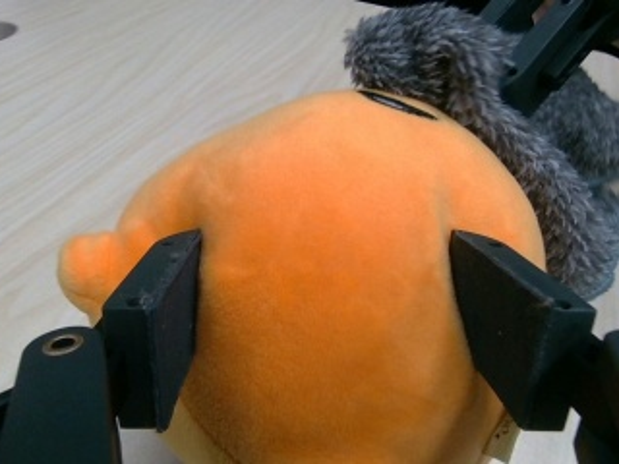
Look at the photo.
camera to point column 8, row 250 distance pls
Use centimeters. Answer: That's 19.8cm.
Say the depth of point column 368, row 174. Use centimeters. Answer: It's about 9.1cm away.
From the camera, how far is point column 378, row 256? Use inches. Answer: Around 3.5in.
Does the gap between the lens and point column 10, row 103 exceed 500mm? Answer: No
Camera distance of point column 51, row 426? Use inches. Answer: 1.9in from the camera.
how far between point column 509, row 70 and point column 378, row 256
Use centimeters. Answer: I get 8.8cm.
